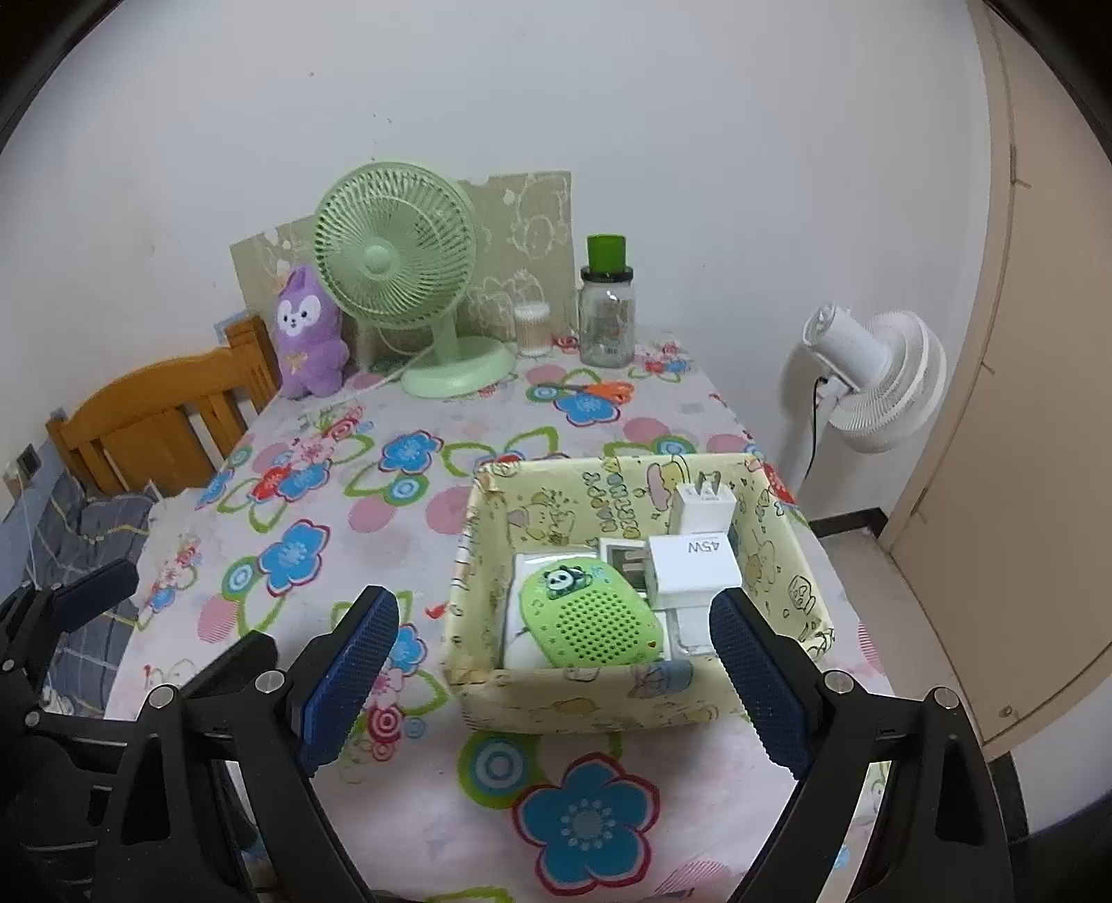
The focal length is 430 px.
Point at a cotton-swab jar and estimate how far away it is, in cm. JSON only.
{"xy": [532, 330], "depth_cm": 61.6}
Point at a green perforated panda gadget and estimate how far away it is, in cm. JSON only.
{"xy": [591, 619], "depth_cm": 24.7}
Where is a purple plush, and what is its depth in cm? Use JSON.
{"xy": [306, 334], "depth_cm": 55.1}
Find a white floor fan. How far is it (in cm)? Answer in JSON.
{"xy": [876, 376], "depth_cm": 56.5}
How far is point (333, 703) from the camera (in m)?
0.07
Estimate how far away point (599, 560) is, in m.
0.30
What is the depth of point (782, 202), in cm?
55.6
